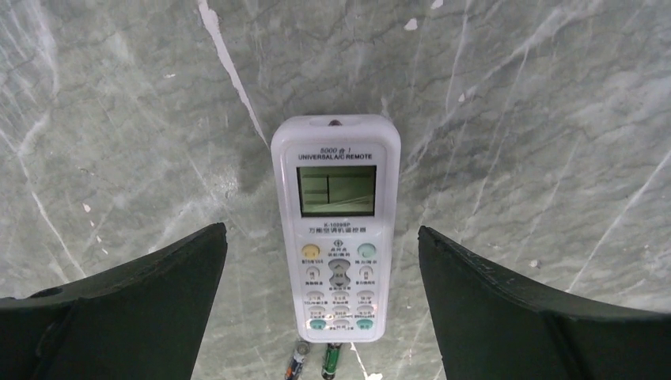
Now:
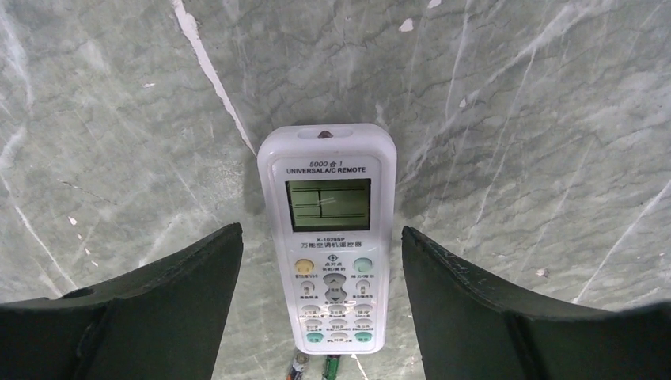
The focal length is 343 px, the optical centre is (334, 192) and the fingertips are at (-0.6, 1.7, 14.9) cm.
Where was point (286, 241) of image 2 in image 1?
[295, 226]
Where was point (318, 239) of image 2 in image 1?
[325, 224]
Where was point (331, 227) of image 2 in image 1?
[338, 213]
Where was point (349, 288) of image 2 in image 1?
[352, 274]
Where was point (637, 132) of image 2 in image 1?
[621, 128]
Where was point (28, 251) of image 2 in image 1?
[41, 238]
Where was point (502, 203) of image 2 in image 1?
[498, 194]
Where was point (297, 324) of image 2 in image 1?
[301, 310]
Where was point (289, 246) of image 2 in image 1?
[297, 231]
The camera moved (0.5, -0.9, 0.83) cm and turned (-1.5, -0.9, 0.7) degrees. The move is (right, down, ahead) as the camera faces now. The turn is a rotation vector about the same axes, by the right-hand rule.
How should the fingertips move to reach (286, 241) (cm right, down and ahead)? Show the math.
Match in image 1: (295, 226)
Lens distortion: small
With the camera's turn undone = (295, 226) rotated by (1.5, 0.9, -0.7) degrees = (301, 217)
Shift in y = 217 - 241 = -24 px
Pixels from centre = 217 - 192 = 25 px
Depth = (focal length · move down - pixels from centre · move ahead) / shift = (343 · (-0.9) - 25 · 0.83) / (-24) = (-308.7 - 20.75) / (-24) = -329.45 / (-24) = 13.7 cm
Right of the camera = (x - centre x) · depth / focal length = (286 - 334) · 13.7 / 343 = -1.9 cm
Down from the camera = (y - centre y) · depth / focal length = (241 - 192) · 13.7 / 343 = 2.0 cm
From the fingertips = (right, down, depth) - fingertips = (-1.9, 2.0, 13.7) - (-0.6, 1.7, 14.9) = (-1.3, 0.3, -1.2) cm
Is that point where the fingertips would close? yes
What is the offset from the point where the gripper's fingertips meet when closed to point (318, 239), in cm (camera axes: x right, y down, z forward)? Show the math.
Match in image 1: (325, 224)
Lens distortion: small
With the camera's turn undone = (325, 224) rotated by (1.5, 0.9, -0.7) degrees = (331, 215)
Shift in y = 215 - 239 = -24 px
Pixels from centre = 215 - 192 = 23 px
Depth = (focal length · move down - pixels from centre · move ahead) / shift = (343 · (-0.9) - 23 · 0.83) / (-24) = (-308.7 - 19.09) / (-24) = -327.79 / (-24) = 13.7 cm
Right of the camera = (x - centre x) · depth / focal length = (318 - 334) · 13.7 / 343 = -0.6 cm
Down from the camera = (y - centre y) · depth / focal length = (239 - 192) · 13.7 / 343 = 1.9 cm
From the fingertips = (right, down, depth) - fingertips = (-0.6, 1.9, 13.7) - (-0.6, 1.7, 14.9) = (0.0, 0.2, -1.2) cm
Is that point where the fingertips would close? yes
